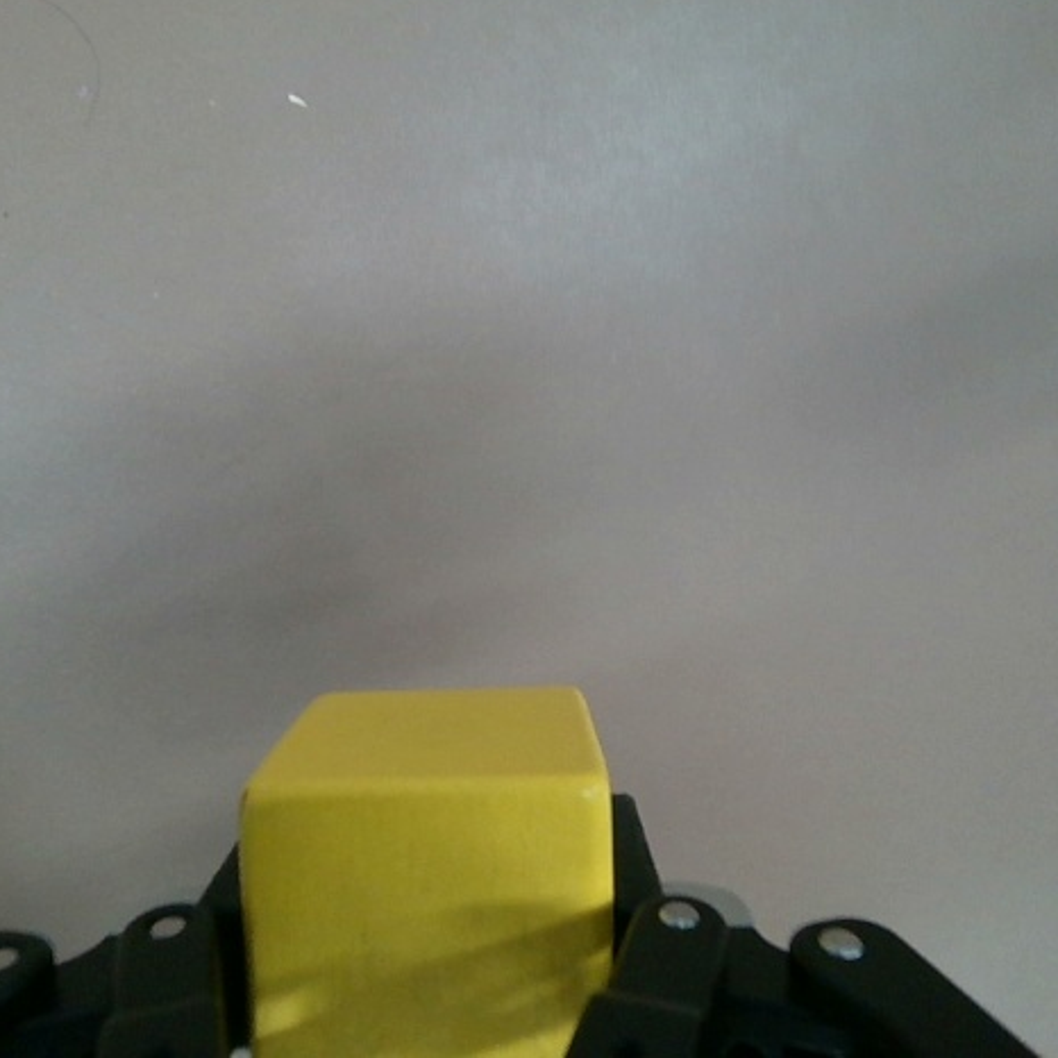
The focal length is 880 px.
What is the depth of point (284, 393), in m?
0.347
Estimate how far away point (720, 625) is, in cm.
37.6
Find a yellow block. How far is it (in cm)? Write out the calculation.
Pixel: (425, 829)
Edges: (241, 872), (611, 872)
Apparent size = 611 − 241 = 370 px
Real size ≈ 4.8 cm
Depth = focal length × real size / apparent size = 880 × 4.8 / 370 = 11.4 cm
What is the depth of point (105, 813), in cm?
39.6
